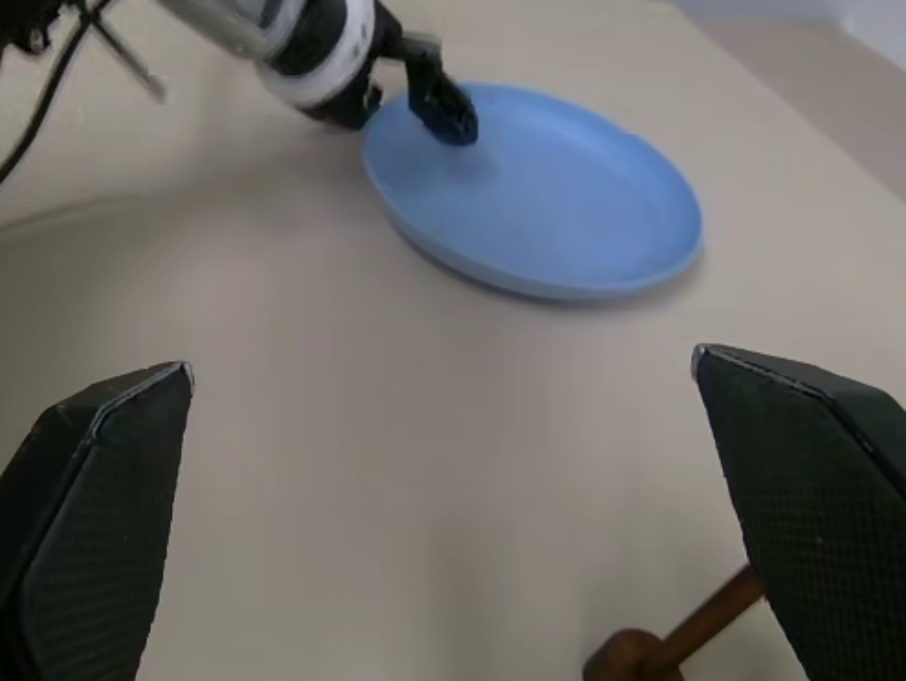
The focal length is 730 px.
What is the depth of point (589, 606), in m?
0.245
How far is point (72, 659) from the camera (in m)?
0.064
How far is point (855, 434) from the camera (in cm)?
7.0
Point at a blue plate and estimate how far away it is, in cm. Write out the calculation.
Location: (560, 206)
Opposite edges: (366, 139), (697, 250)
Size in pixels = √((697 − 366)² + (250 − 139)²) = 349 px
Actual size ≈ 18.4 cm
Distance from the camera = focal length × actual size ÷ size in pixels = 730 × 18.4 ÷ 349 = 38.5 cm
